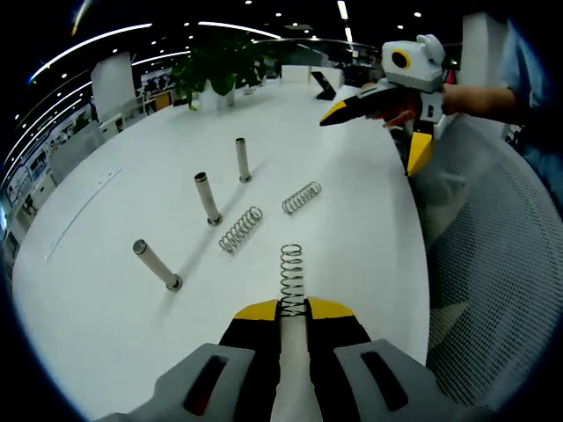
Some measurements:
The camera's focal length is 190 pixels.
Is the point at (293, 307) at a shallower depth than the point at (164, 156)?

yes

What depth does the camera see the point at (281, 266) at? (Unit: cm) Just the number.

15.7

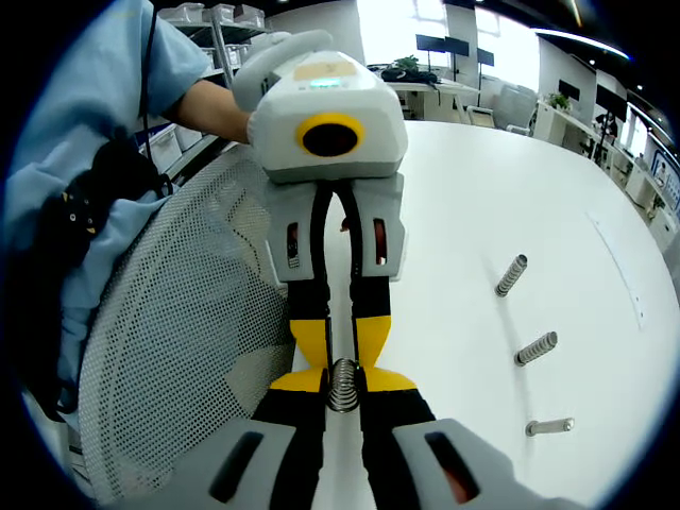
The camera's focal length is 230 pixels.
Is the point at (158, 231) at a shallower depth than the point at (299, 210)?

no

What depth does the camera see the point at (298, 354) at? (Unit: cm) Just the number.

20.6

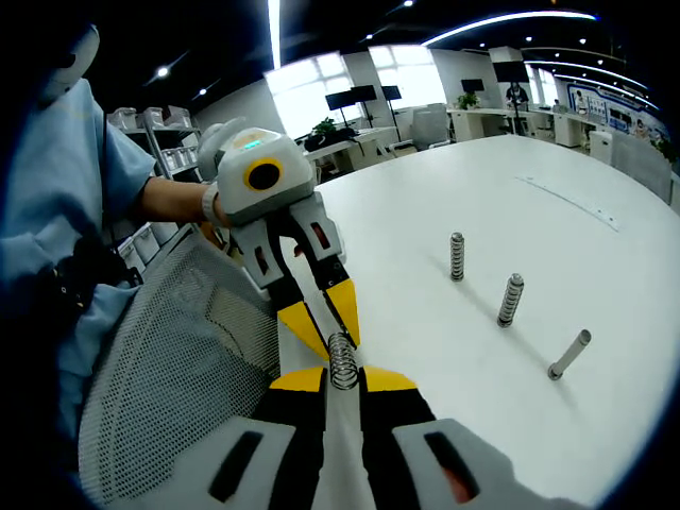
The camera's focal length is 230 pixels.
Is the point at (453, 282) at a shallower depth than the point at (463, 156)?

yes

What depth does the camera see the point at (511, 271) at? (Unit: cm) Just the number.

21.9

